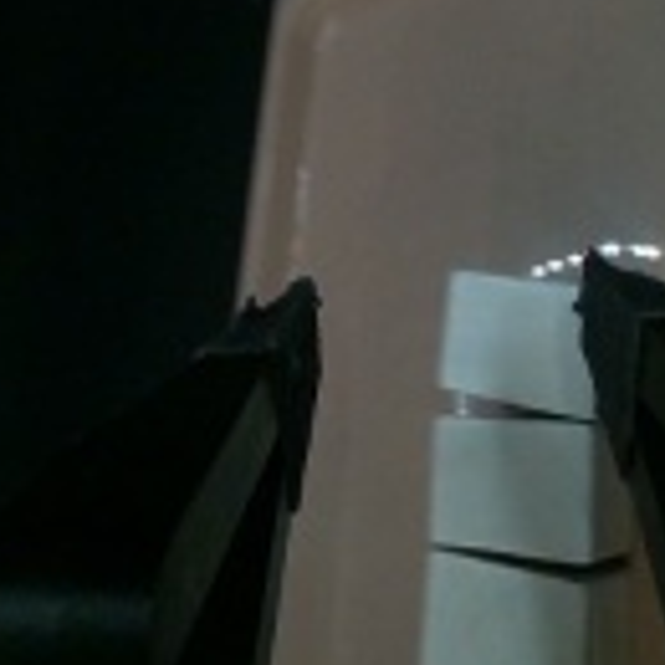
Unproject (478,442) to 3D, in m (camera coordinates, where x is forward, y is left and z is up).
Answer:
(0.164, -0.030, -0.017)

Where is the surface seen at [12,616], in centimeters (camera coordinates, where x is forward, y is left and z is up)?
(7.7, 2.8, -1.9)

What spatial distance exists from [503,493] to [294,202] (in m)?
0.109

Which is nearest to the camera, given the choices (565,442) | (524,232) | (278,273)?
(565,442)

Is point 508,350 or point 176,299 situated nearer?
point 508,350

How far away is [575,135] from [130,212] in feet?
0.548

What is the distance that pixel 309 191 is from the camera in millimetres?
240

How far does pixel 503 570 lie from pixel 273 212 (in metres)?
0.117

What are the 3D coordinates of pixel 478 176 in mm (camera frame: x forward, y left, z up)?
(204, -38, 30)

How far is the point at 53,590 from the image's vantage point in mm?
78

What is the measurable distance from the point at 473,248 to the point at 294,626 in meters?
0.091

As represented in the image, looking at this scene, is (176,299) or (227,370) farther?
(176,299)

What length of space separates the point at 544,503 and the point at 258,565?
62mm

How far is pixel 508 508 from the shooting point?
6.25 inches

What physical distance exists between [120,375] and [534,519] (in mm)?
172

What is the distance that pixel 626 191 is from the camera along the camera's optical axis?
0.588 feet

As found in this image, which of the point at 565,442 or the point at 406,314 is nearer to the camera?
the point at 565,442

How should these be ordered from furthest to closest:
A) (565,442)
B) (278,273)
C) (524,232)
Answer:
(278,273) → (524,232) → (565,442)

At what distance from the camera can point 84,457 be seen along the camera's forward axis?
0.095m

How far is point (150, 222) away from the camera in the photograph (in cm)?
28.5

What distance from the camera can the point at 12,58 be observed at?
356mm

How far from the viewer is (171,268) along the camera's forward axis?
0.905ft

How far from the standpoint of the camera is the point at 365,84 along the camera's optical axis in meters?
0.231
